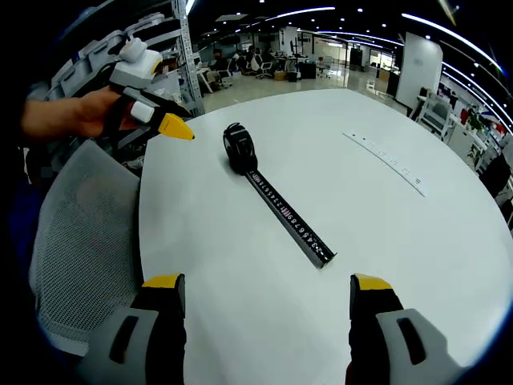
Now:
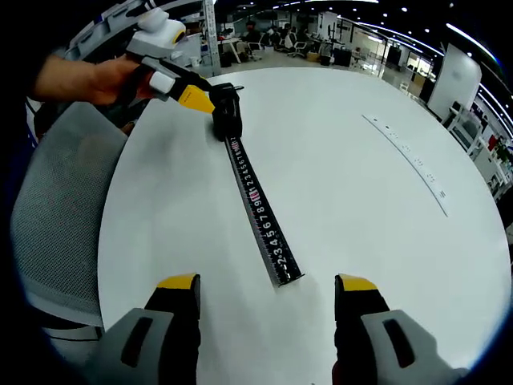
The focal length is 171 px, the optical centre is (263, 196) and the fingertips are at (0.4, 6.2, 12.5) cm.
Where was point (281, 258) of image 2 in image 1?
[318, 248]
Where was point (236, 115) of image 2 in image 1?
[252, 154]
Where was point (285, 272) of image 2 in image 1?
[323, 256]
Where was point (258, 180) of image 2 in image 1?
[285, 200]
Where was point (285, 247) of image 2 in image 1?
[318, 240]
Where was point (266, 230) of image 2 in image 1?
[302, 233]
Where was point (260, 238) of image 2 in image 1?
[301, 239]
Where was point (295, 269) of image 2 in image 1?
[329, 252]
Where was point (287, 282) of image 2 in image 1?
[326, 262]
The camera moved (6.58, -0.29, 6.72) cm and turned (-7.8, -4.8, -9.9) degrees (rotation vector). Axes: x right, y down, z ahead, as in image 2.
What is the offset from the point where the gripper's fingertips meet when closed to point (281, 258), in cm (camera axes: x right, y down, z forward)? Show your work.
In image 1: (318, 248)
Lens distortion: too large to triangulate
Estimated depth ≈ 15.3 cm
Right of the camera ≈ 1.7 cm
Down from the camera ≈ 5.8 cm
Offset = (right, down, depth) − fingertips = (1.7, 5.8, 15.3) − (0.4, 6.2, 12.5) = (1.3, -0.4, 2.8) cm
Would closing now pinch that exact spot? no
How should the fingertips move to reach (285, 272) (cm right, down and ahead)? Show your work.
In image 1: (323, 256)
Lens distortion: too large to triangulate
Estimated depth ≈ 14.5 cm
Right of the camera ≈ 2.0 cm
Down from the camera ≈ 6.9 cm
Offset = (right, down, depth) − fingertips = (2.0, 6.9, 14.5) − (0.4, 6.2, 12.5) = (1.6, 0.7, 2.0) cm
Would closing now pinch that exact spot? no
